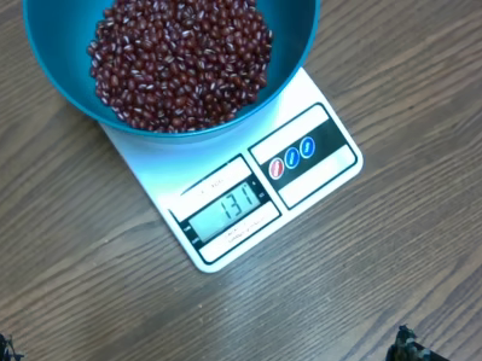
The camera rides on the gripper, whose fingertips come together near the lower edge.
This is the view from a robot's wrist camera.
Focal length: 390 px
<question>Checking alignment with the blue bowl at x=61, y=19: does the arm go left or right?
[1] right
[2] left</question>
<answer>2</answer>
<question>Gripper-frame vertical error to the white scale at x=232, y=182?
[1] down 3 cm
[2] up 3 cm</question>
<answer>1</answer>
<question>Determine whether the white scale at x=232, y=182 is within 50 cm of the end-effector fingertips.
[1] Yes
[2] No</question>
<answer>1</answer>
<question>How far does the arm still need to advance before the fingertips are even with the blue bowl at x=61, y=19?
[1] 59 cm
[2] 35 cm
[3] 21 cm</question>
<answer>3</answer>
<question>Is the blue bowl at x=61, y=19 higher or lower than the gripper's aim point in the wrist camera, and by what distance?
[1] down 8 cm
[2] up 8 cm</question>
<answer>2</answer>
